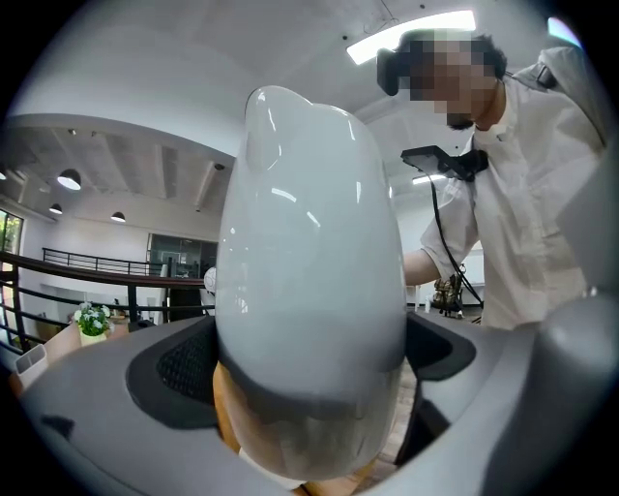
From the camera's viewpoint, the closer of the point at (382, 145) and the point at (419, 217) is the point at (382, 145).
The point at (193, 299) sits 4.9m from the camera.
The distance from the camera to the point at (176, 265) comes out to 4.7m.
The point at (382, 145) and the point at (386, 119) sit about 0.6m from each other.
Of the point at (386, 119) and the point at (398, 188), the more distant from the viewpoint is the point at (398, 188).
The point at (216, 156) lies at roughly 1.1m from the camera.
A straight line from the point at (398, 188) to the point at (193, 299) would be 8.3m long.
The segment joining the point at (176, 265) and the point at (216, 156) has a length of 6.0m.
